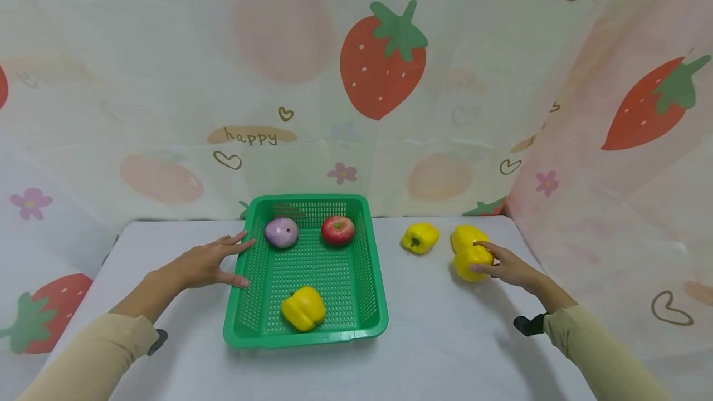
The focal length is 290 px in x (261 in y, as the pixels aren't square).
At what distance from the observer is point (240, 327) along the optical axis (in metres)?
0.47

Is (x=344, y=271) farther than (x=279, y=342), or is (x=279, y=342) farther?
(x=344, y=271)

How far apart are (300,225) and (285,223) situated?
0.06m

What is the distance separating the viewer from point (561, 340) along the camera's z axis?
1.427ft

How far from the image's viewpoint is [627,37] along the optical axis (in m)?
0.49

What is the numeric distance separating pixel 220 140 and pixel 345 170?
0.845 ft

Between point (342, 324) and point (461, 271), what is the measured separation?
0.930 ft

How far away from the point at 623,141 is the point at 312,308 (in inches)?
26.03

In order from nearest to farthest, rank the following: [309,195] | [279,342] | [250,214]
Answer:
[279,342], [250,214], [309,195]

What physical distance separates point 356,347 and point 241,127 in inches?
19.75

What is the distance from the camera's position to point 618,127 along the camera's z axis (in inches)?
20.80

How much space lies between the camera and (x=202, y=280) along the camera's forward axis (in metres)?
0.45

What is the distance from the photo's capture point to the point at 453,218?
824 mm

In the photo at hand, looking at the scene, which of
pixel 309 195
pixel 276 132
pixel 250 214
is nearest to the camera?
pixel 276 132

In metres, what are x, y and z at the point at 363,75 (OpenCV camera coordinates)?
(0.005, -0.226, 0.465)

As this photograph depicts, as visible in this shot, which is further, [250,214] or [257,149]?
[250,214]

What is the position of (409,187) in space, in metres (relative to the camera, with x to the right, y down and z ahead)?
(0.120, -0.036, 0.703)

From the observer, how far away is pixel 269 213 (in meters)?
0.67

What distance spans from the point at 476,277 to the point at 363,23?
22.26 inches

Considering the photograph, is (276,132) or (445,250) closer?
(276,132)

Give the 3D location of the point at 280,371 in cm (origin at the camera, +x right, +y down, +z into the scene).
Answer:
(-13.9, 33.4, 50.3)

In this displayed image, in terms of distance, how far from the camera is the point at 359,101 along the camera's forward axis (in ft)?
1.65

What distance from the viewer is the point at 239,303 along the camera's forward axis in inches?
19.52
